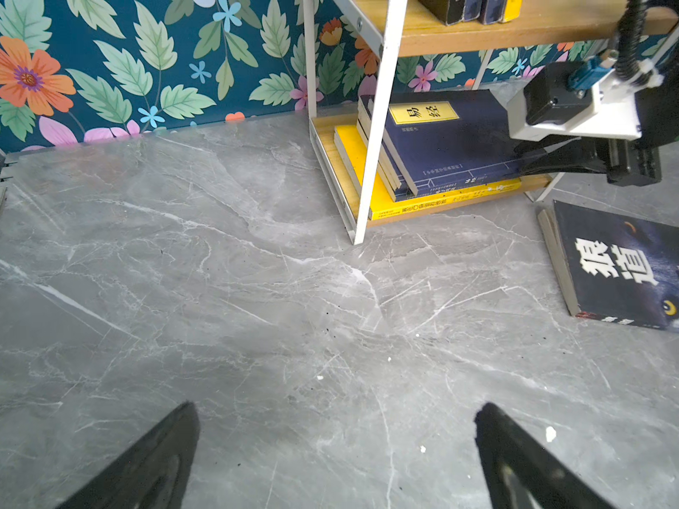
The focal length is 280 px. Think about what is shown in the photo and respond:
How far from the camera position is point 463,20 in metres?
0.198

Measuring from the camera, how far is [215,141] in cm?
43.9

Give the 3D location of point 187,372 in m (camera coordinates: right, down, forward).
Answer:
(-0.138, 0.101, 0.261)

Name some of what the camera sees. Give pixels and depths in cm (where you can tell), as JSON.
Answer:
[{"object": "black book", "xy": [636, 272], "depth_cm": 34.6}, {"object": "standing books", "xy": [472, 9]}]

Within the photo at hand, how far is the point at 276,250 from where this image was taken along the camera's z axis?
338mm

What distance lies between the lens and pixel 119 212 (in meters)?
0.355

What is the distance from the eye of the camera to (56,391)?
0.246m

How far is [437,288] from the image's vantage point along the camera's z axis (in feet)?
1.066

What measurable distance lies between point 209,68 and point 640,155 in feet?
1.695

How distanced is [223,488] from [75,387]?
15.5cm

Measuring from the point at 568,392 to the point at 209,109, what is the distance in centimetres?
58.2

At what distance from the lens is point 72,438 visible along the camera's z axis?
229mm

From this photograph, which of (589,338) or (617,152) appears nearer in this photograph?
(617,152)

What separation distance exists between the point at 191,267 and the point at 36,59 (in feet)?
1.055

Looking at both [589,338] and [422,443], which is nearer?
[422,443]

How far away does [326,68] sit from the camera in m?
0.483

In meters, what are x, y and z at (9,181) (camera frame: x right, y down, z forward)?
(-0.424, -0.088, 0.369)

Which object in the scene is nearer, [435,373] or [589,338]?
[435,373]
